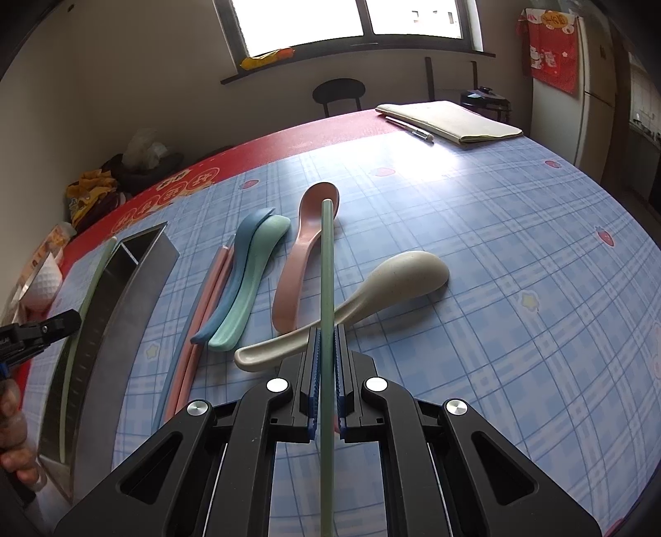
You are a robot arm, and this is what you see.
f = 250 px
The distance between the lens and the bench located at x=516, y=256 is 15.5 cm.
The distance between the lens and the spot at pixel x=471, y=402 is 10.4 cm.
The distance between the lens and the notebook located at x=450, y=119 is 35.6 cm.
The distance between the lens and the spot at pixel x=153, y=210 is 38.6 cm.
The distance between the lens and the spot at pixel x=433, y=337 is 13.5 cm.
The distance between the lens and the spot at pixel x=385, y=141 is 33.9 cm.
